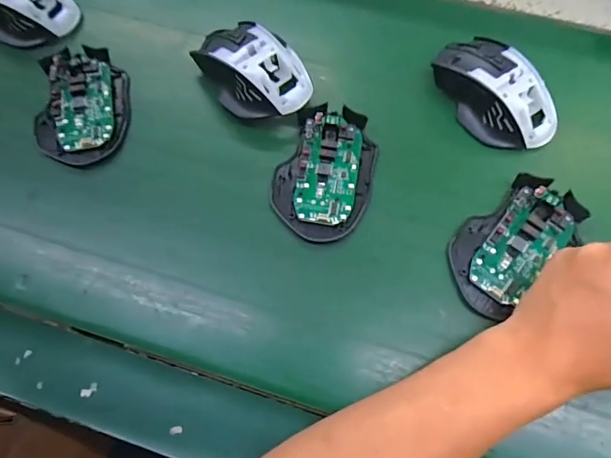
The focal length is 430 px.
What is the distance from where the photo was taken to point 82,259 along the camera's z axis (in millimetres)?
313

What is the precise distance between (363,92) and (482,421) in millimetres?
269

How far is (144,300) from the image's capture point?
301mm

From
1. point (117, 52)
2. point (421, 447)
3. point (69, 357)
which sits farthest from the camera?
point (117, 52)

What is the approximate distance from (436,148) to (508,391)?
20.6 cm

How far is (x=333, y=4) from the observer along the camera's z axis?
425 mm

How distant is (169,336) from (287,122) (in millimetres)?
199

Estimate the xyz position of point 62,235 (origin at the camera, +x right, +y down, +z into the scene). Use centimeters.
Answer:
(-18.0, 0.5, 32.2)

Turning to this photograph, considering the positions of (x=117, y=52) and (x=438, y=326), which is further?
(x=117, y=52)

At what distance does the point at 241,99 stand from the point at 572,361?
288mm

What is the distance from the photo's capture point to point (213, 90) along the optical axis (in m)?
0.383

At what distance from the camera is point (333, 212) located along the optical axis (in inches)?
12.79

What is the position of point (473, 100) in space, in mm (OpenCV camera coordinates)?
(139, -106, 358)

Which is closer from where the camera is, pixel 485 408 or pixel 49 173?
pixel 485 408

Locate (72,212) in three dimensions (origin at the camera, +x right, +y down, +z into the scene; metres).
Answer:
(-0.179, -0.013, 0.334)

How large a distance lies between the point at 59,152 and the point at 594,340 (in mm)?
388

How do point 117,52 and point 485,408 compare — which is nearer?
point 485,408

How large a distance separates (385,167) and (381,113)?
0.176 feet

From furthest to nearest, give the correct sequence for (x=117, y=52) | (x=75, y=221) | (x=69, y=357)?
(x=117, y=52) → (x=75, y=221) → (x=69, y=357)

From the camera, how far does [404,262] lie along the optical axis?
31.7cm

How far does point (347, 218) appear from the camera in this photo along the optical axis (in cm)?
32.5

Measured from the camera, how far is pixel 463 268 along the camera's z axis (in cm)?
31.2

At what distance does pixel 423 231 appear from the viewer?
325 millimetres
